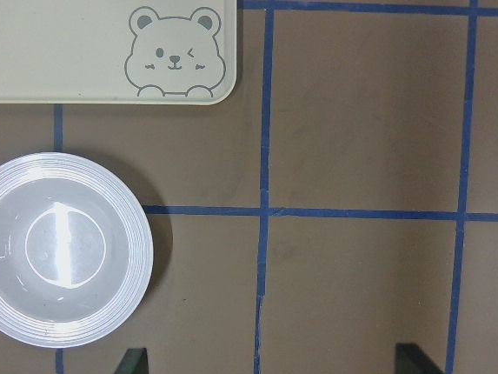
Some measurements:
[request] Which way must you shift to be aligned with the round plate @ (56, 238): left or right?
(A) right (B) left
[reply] B
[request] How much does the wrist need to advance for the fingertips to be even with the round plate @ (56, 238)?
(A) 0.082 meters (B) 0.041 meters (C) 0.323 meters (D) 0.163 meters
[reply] C
